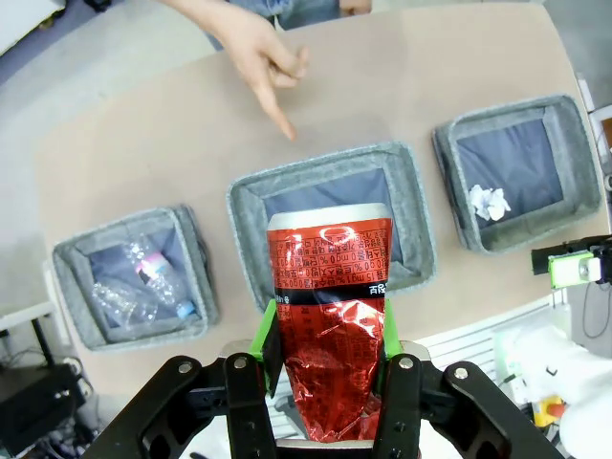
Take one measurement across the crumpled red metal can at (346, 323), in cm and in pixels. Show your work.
Real size ≈ 3.8 cm
Edges: (280, 330), (384, 319)
Apparent size = √((384 - 280)² + (330 - 319)²) = 105 px
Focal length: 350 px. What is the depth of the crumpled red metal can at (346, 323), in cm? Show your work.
Distance = focal length × real size / apparent size = 350 × 3.8 / 105 = 12.7 cm
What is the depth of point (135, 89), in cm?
57.7
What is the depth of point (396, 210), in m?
0.561
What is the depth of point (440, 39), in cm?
54.1
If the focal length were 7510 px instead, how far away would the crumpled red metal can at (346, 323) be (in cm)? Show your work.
Distance = focal length × real size / apparent size = 7510 × 3.8 / 105 = 271.8 cm
